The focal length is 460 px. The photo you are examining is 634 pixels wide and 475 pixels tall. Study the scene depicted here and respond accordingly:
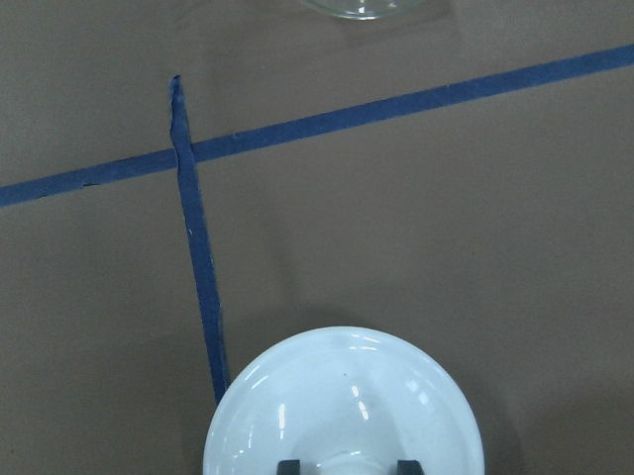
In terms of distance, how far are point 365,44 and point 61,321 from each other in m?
0.194

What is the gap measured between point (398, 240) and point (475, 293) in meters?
0.041

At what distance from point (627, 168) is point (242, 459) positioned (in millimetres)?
210

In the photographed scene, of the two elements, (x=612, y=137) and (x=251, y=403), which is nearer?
(x=251, y=403)

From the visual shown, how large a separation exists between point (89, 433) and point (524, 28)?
27.5 centimetres

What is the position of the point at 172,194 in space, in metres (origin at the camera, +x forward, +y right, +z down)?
(0.218, -0.068, -0.021)

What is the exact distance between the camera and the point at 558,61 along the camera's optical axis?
0.704ft

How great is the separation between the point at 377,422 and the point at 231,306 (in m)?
0.081

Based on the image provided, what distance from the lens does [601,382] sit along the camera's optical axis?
0.642 ft

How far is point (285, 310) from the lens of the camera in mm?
208

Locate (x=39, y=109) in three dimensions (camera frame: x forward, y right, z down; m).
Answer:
(0.228, -0.138, -0.065)

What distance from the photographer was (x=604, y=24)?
21.6 cm

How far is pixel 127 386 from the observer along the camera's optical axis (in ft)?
0.683

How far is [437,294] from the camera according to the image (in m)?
0.205

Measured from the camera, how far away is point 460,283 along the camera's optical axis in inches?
8.06

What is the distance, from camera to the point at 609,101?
211 millimetres

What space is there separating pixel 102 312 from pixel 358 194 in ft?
0.428

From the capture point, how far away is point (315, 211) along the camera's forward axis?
21.3cm

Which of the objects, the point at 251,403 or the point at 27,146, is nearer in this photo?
the point at 251,403

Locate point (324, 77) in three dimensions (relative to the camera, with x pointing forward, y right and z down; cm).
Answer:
(22.1, 0.4, -7.8)
